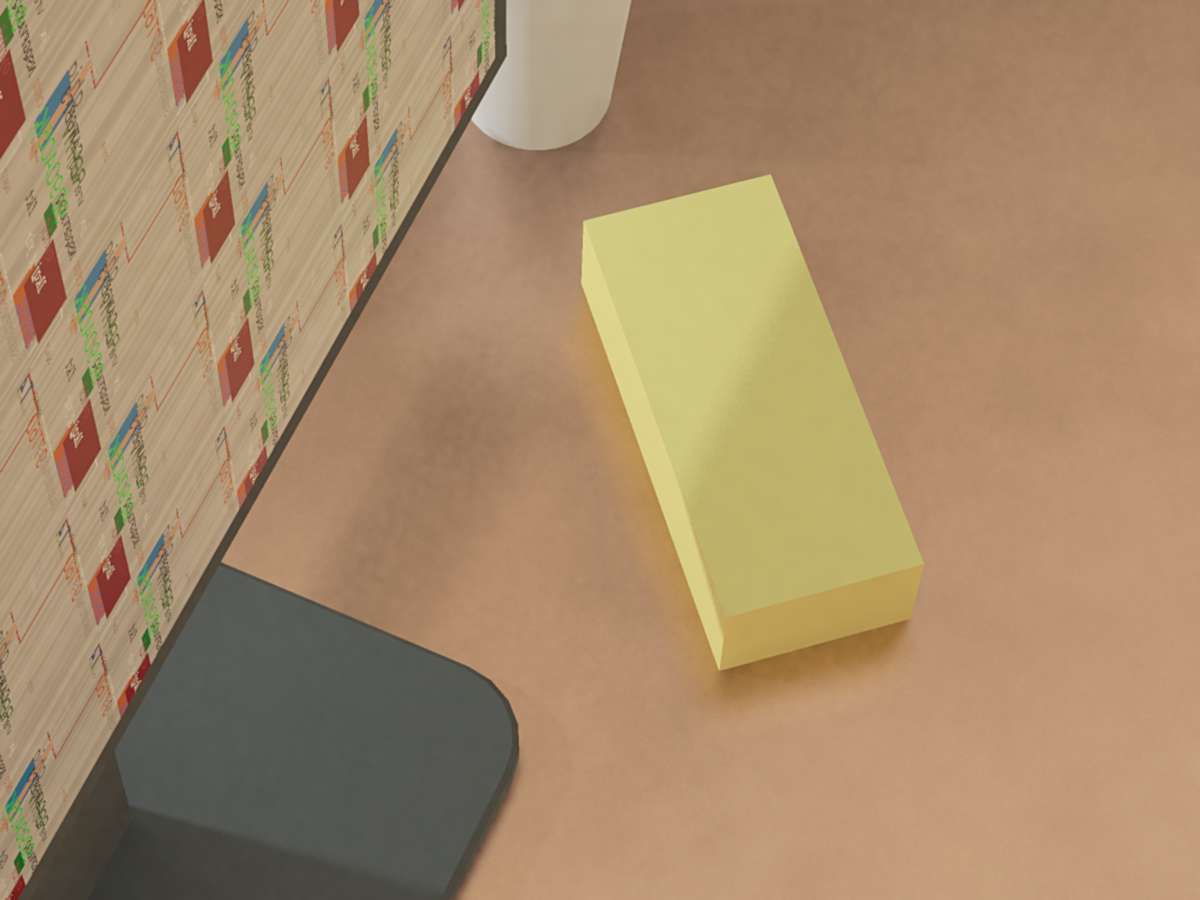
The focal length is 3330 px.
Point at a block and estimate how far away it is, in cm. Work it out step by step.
Pixel: (748, 422)
Opposite edges: (672, 199), (829, 640)
Size in the image = sqrt((829 - 672)^2 + (640 - 199)^2) = 468 px
Physical size ≈ 14.2 cm
Distance = focal length * physical size / size in the image = 3330 * 14.2 / 468 = 101.0 cm
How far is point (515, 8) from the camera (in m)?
0.973
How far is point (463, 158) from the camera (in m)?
1.050
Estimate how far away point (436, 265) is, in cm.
103.1
